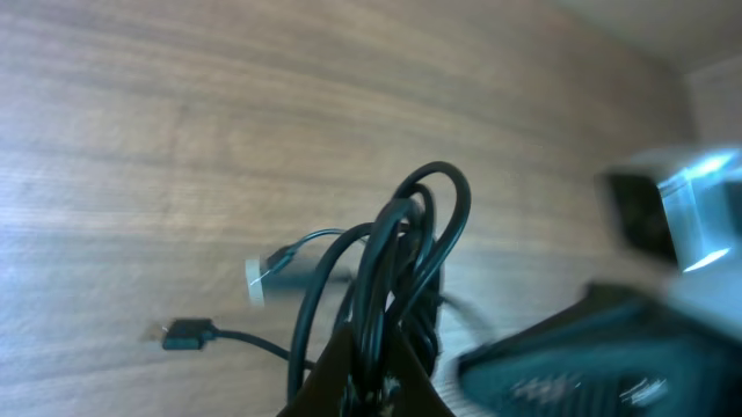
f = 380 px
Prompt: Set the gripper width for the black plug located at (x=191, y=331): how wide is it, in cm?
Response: 1.9 cm

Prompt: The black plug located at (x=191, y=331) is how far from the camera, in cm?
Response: 25.0 cm

